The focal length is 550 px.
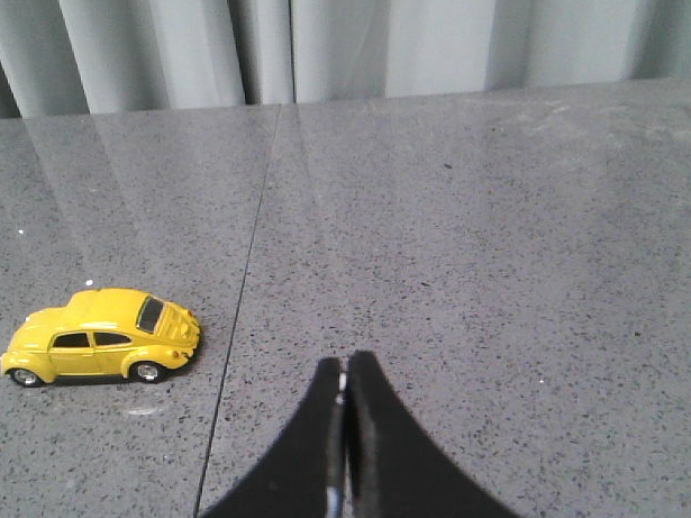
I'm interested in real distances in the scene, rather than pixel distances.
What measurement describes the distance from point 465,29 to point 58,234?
1.562ft

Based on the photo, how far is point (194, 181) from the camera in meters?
0.508

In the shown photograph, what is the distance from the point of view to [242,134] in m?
0.594

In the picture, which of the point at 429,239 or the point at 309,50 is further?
the point at 309,50

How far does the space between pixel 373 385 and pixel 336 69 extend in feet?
2.001

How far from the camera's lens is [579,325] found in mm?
331

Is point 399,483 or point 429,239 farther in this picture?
point 429,239

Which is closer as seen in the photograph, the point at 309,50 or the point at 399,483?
the point at 399,483

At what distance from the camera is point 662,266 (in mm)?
372

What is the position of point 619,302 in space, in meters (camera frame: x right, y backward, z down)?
(0.169, -0.345, 0.027)

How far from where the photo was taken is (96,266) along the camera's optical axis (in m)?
0.406

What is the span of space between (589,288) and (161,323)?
0.865 ft

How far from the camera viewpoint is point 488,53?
64.0 centimetres

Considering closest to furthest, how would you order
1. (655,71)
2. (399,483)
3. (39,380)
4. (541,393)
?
(399,483) < (541,393) < (39,380) < (655,71)

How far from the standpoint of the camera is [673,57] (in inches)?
26.20

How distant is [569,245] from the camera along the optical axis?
39.6 cm

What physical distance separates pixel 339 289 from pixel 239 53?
41.0cm

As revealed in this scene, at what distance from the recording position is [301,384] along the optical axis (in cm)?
30.5

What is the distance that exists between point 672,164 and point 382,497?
1.697ft

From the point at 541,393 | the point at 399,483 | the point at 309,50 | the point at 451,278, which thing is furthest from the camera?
the point at 309,50

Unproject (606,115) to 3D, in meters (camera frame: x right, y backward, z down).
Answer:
(0.273, -0.582, -0.151)

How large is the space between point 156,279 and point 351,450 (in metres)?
0.327

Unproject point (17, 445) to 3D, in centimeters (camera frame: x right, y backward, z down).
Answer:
(-16.6, -28.4, 9.4)
